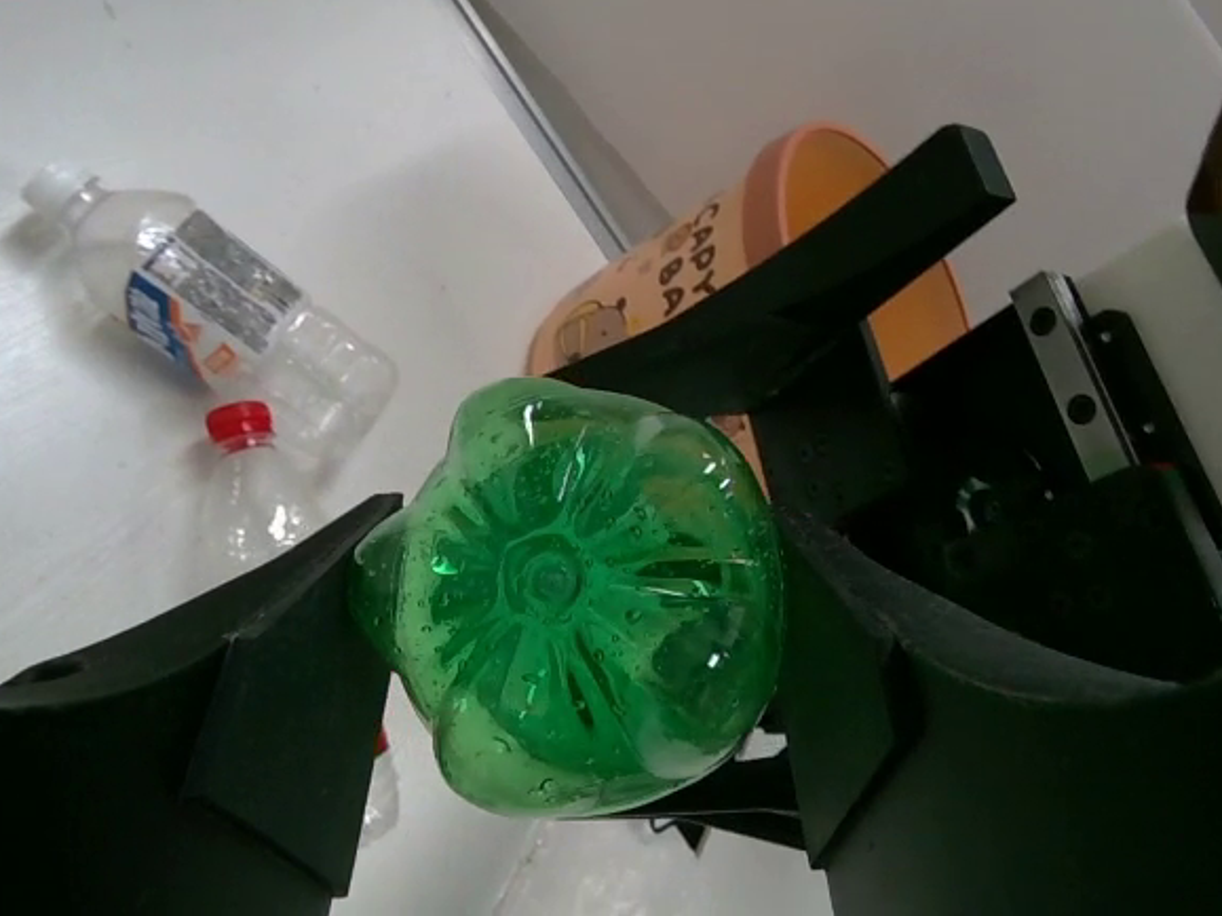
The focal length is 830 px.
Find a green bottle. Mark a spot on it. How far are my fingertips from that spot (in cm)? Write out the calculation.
Where the fingertips would meet: at (583, 513), depth ≈ 14.9 cm
Green bottle: at (570, 600), depth ≈ 11.0 cm
Forward = object depth - fingertip depth = 11.0 - 14.9 = -3.9 cm
Right of the fingertips ≈ 0.0 cm
Down from the fingertips ≈ 0.7 cm
Total distance = √(forward² + right² + down²) = √((-3.9)² + 0.0² + 0.7²) = 4.0 cm
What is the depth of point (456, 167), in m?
0.632
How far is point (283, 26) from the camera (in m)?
0.554
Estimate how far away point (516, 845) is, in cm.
50.5
